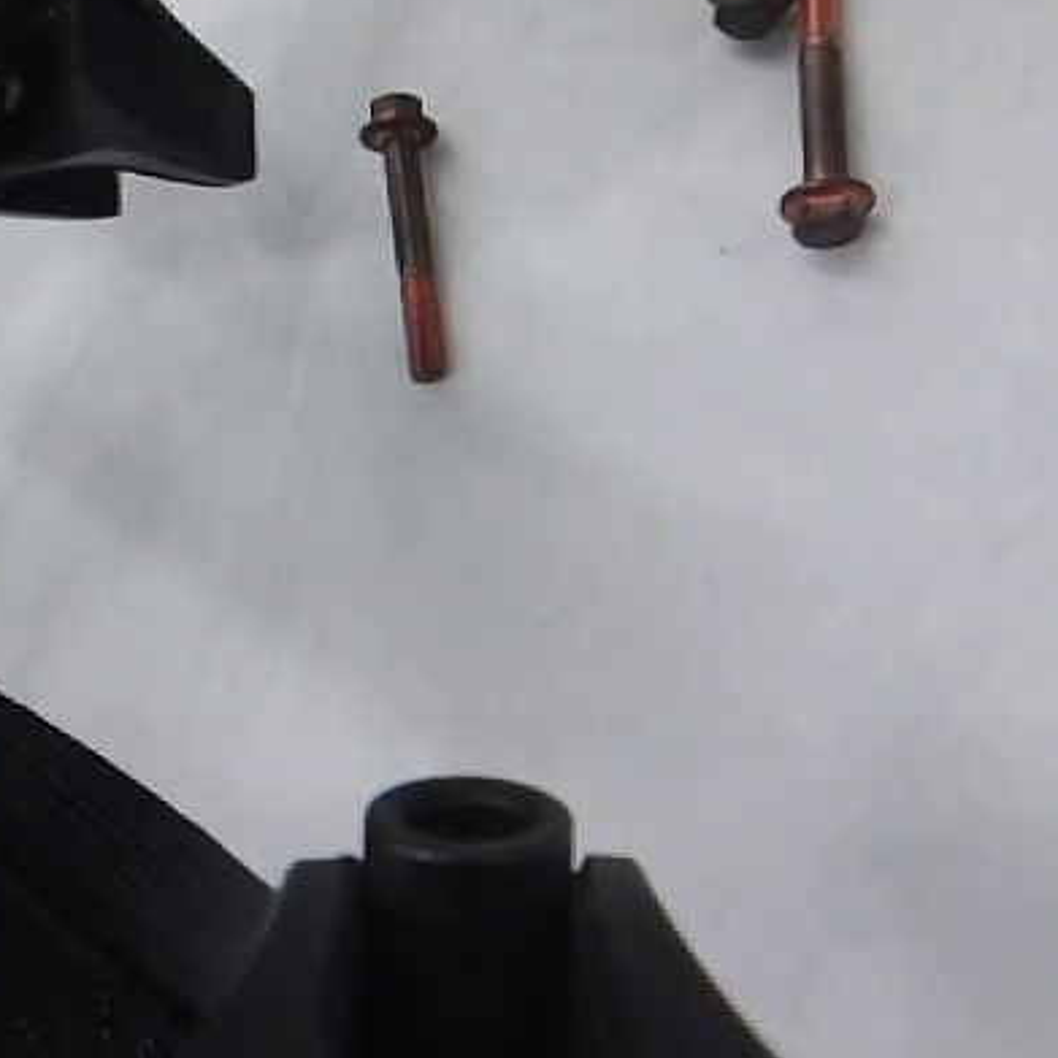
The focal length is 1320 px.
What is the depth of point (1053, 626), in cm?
24.8
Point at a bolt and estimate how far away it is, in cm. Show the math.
Location: (399, 131)
Endpoints: (397, 95), (410, 371)
Size in the image = √((410 - 397)² + (371 - 95)²) = 276 px
Actual size ≈ 6.1 cm
Distance from the camera = focal length × actual size / size in the image = 1320 × 6.1 / 276 = 29.2 cm
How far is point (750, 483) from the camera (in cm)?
27.5
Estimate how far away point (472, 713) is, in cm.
29.8
